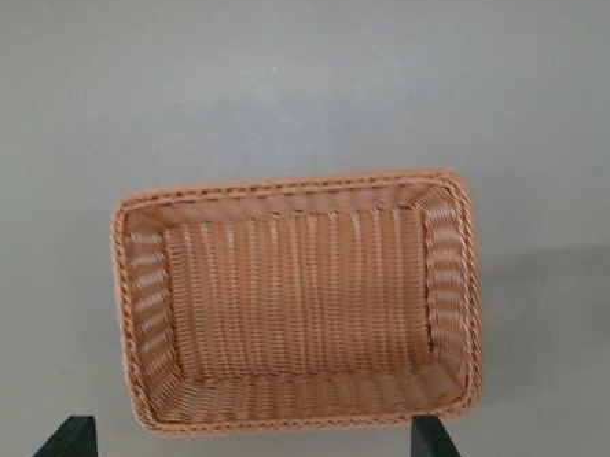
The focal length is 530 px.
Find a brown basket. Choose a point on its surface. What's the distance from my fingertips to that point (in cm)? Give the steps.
Where the fingertips would meet: pixel (255, 428), depth ≈ 16.4 cm
Brown basket: pixel (309, 302), depth ≈ 57.0 cm
Forward = object depth - fingertip depth = 57.0 - 16.4 = 40.6 cm
Right of the fingertips ≈ 3.3 cm
Down from the fingertips ≈ 1.9 cm
Straight-line distance = √(forward² + right² + down²) = √(40.6² + 3.3² + 1.9²) = 40.8 cm
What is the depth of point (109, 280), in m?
0.583
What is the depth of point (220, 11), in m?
0.555
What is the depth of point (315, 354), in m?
0.574
